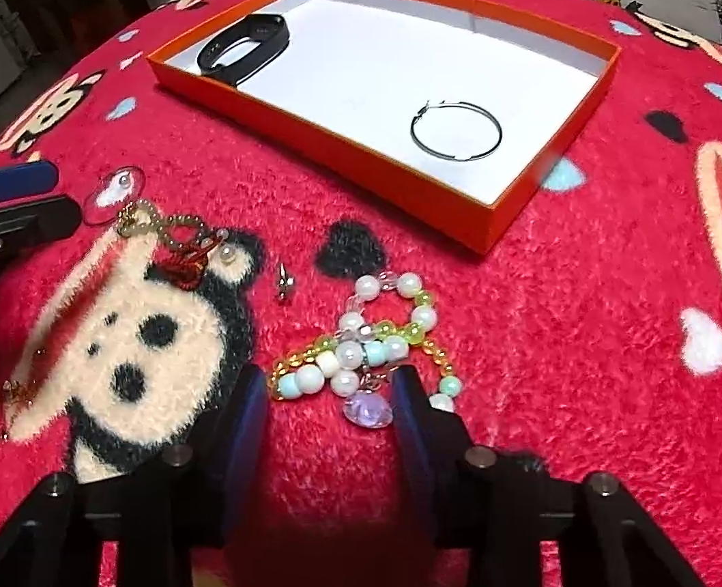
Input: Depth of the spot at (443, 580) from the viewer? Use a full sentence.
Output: In camera coordinates, the spot at (443, 580) has a depth of 10.6 centimeters.
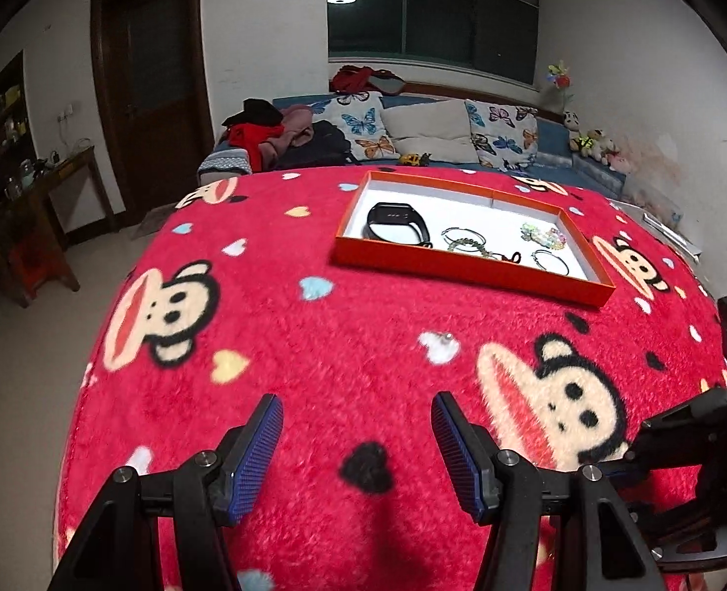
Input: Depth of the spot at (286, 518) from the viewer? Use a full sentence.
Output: In camera coordinates, the spot at (286, 518) has a depth of 14.6 centimeters.
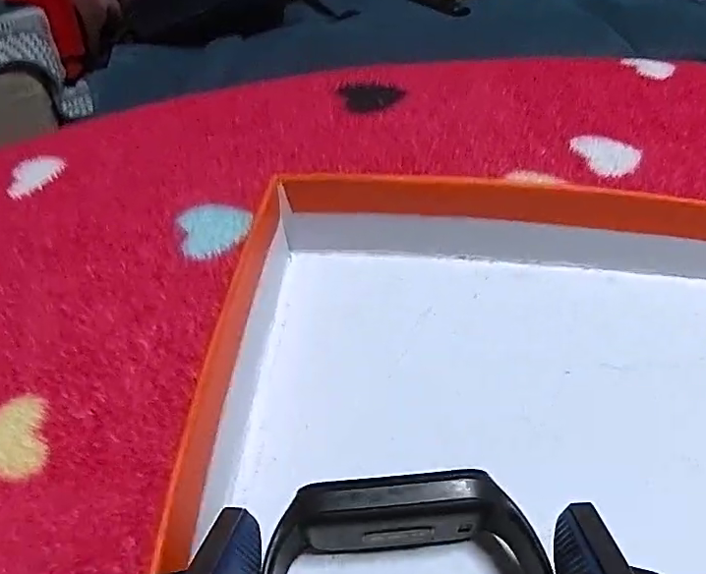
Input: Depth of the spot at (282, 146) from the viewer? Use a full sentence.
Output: In camera coordinates, the spot at (282, 146) has a depth of 28.5 centimeters.
